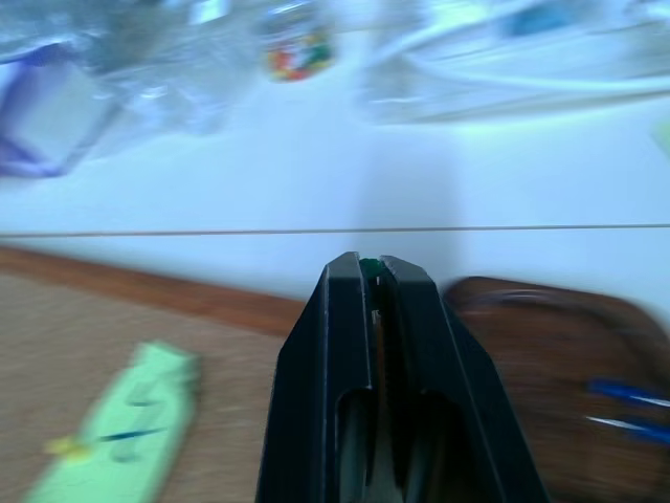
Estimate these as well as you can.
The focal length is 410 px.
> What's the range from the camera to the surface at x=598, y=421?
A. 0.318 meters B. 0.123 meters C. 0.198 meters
B
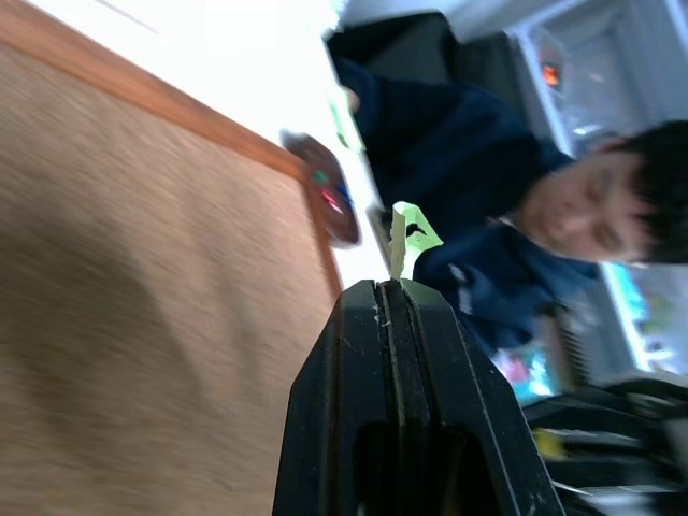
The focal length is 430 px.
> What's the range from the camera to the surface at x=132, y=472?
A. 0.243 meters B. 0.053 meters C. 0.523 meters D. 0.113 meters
D
